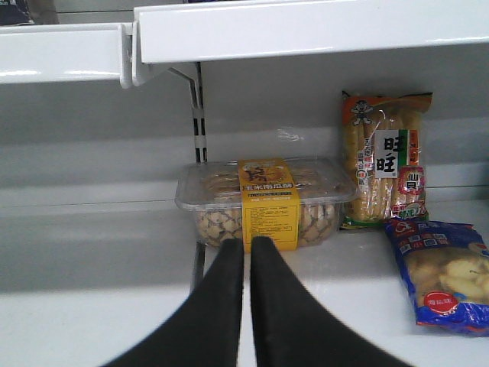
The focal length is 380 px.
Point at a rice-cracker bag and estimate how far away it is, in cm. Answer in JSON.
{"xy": [385, 157], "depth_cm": 53.5}
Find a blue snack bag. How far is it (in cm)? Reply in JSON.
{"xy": [446, 275], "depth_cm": 39.9}
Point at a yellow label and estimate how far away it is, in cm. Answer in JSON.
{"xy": [267, 203], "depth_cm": 46.0}
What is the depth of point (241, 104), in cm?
56.8
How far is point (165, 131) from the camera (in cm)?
58.4
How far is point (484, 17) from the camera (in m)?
0.20
